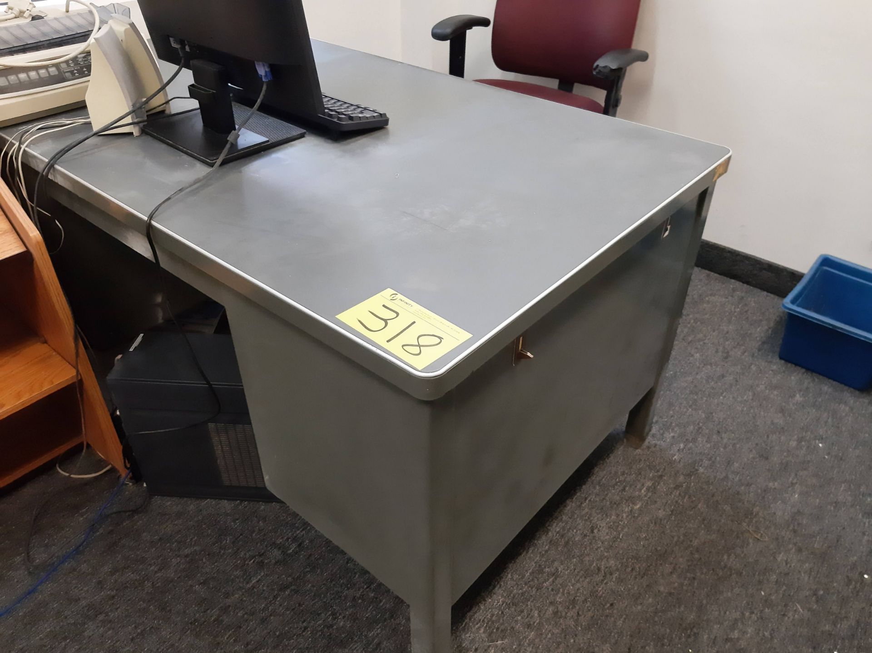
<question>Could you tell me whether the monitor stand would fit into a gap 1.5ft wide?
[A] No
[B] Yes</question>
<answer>[B] Yes</answer>
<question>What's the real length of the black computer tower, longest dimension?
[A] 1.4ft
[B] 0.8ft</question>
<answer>[A] 1.4ft</answer>
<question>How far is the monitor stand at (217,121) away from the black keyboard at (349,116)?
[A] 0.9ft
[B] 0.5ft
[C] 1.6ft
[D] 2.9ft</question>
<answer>[A] 0.9ft</answer>
